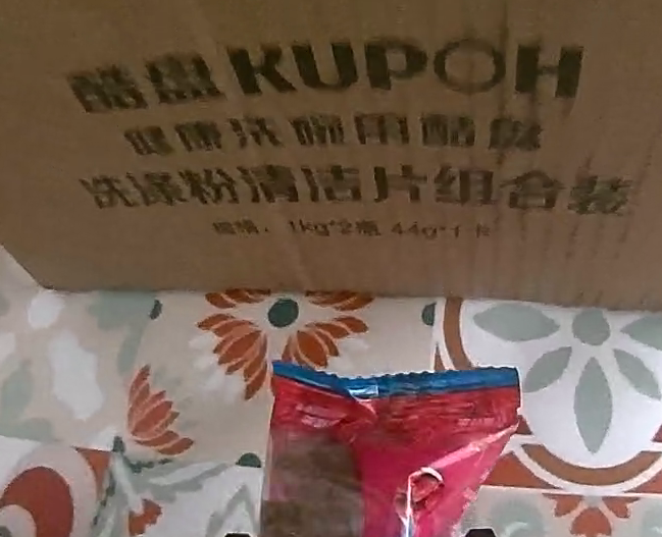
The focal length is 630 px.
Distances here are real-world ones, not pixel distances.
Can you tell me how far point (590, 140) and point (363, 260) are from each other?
0.236 feet

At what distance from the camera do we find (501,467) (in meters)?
0.15

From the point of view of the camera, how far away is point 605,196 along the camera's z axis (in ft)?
0.43

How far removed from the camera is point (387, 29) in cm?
10.7

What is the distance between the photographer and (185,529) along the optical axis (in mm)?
159

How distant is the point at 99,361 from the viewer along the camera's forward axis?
19.8cm

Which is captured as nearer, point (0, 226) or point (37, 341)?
point (0, 226)

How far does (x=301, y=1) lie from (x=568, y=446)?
0.412ft

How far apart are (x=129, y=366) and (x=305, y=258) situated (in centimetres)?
6.9

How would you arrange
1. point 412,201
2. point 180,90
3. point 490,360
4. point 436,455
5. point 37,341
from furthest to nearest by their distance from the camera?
point 37,341 > point 490,360 > point 412,201 > point 180,90 > point 436,455

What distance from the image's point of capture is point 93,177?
0.15 meters

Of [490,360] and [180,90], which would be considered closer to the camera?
[180,90]

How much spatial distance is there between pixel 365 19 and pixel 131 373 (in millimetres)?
135

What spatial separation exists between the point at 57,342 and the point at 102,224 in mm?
59

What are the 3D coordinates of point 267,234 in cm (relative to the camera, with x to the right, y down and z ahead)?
(-1.7, -0.9, 16.8)

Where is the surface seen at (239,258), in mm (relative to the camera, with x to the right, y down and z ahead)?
(-26, -3, 180)

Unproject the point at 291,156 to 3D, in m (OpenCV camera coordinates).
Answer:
(-0.009, -0.025, 0.140)

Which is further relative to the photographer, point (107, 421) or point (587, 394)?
point (107, 421)

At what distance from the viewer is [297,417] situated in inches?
4.76

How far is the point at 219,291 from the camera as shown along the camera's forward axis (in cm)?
20.3

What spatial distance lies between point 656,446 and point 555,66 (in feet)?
0.34

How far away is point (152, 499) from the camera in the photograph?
16.6 cm

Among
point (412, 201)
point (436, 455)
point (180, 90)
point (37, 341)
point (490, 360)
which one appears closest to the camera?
point (436, 455)
